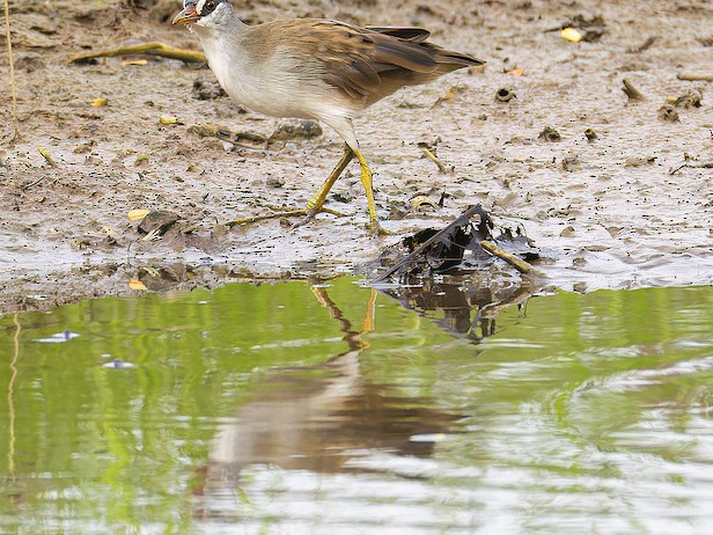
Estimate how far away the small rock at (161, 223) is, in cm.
1100.0
